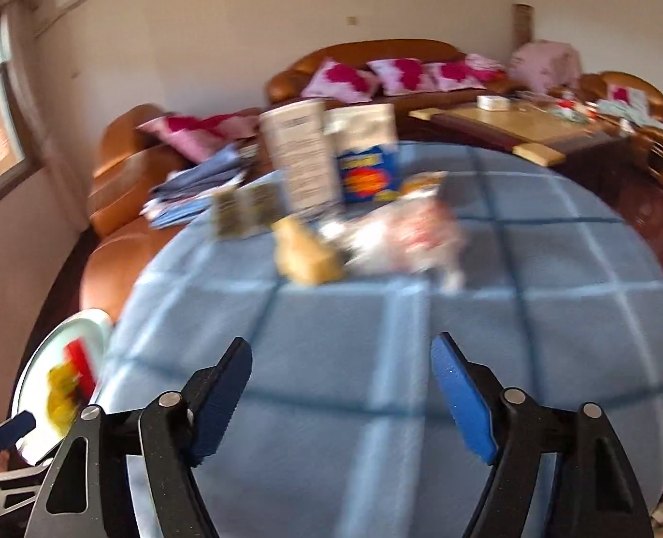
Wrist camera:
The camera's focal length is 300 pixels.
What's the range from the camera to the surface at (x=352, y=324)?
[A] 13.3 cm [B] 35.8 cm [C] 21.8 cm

C

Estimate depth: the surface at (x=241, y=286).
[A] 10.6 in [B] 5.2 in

A

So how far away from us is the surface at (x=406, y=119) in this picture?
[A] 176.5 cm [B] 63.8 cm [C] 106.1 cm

A

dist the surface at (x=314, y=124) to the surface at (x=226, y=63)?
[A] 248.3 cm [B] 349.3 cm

A

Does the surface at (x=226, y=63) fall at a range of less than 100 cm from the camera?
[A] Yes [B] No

B

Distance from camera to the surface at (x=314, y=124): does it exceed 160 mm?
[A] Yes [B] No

A

